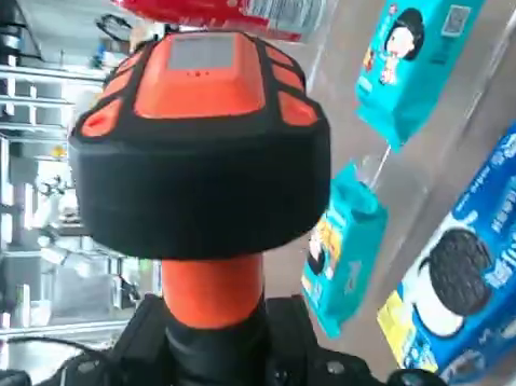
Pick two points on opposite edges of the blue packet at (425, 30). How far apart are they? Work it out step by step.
Real size ≈ 4.9 cm
Edge pixels: (384, 11), (461, 48)
Apparent size = √((461 - 384)² + (48 - 11)²) = 85 px
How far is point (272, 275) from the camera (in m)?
0.726
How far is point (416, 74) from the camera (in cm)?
23.4
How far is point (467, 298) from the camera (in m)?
0.239
